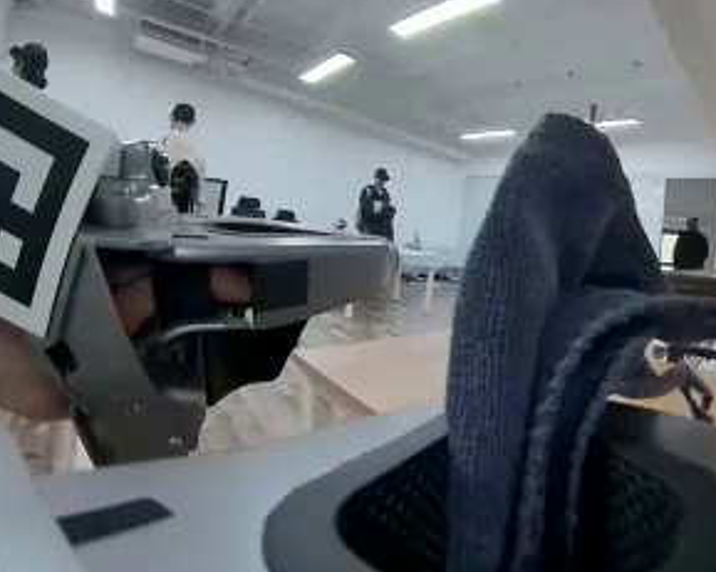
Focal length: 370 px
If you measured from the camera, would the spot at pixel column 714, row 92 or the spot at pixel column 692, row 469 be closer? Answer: the spot at pixel column 692, row 469
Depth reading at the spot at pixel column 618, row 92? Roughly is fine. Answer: 13 feet
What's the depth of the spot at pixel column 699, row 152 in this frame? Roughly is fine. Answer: 12 feet
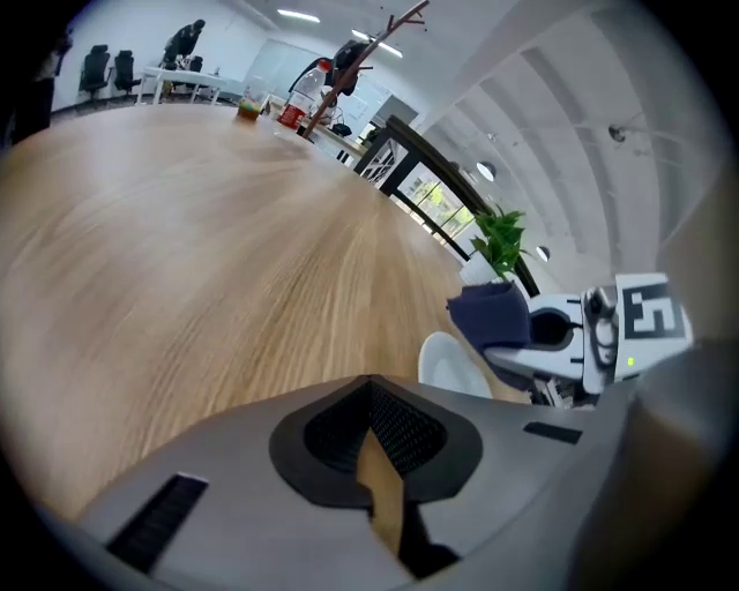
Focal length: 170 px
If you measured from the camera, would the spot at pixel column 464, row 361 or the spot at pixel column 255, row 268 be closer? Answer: the spot at pixel column 255, row 268
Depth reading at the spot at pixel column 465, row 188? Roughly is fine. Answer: 2 feet
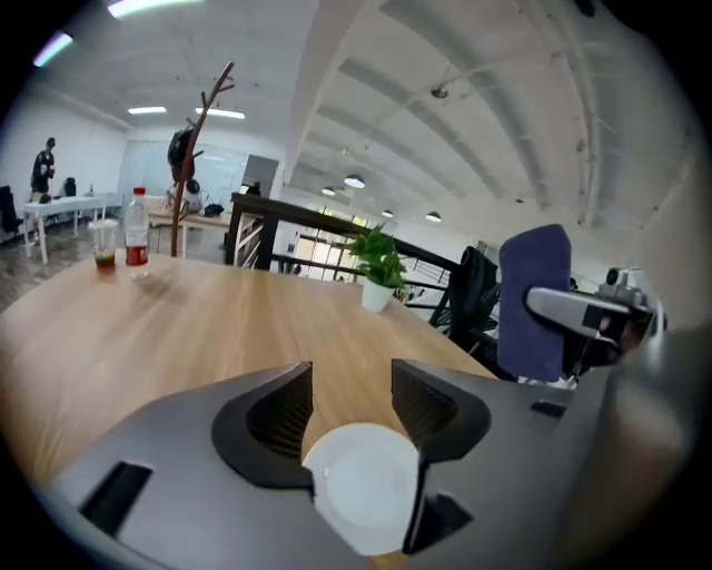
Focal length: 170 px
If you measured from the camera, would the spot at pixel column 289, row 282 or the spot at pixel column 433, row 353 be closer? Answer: the spot at pixel column 433, row 353
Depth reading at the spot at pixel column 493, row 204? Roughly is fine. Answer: 15 feet
